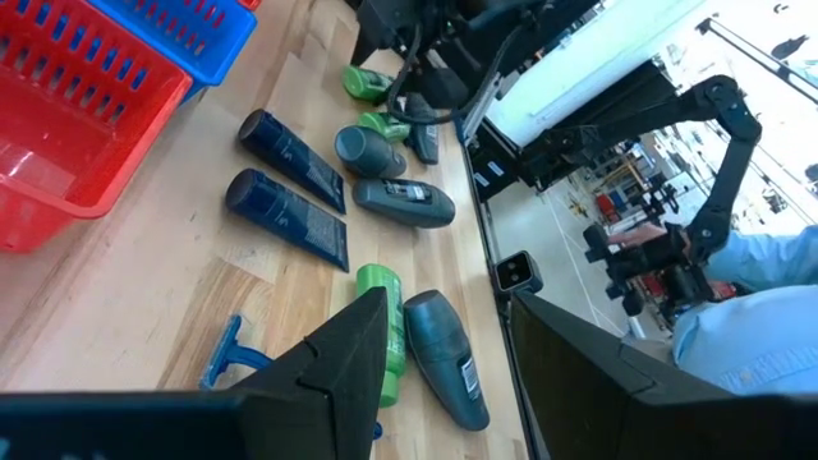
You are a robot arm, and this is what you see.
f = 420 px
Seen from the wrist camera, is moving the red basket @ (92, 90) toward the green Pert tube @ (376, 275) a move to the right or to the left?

Right

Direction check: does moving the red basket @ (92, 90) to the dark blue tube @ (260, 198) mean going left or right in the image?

Right

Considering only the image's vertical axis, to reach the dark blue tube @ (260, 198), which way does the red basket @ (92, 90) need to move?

Down

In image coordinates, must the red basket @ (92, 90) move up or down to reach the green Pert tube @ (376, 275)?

Down

